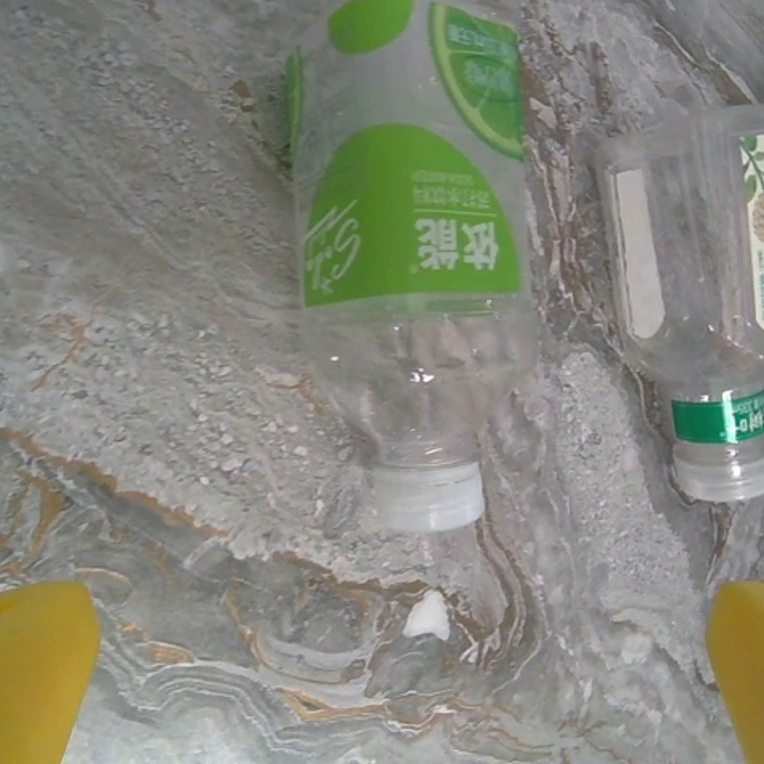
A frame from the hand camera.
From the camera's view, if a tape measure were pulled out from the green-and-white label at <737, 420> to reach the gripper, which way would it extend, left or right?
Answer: left
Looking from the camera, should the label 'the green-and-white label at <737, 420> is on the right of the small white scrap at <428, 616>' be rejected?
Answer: no
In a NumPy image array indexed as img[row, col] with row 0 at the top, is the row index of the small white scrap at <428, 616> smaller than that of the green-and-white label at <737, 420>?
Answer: no
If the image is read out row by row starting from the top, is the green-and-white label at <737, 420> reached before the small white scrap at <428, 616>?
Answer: yes
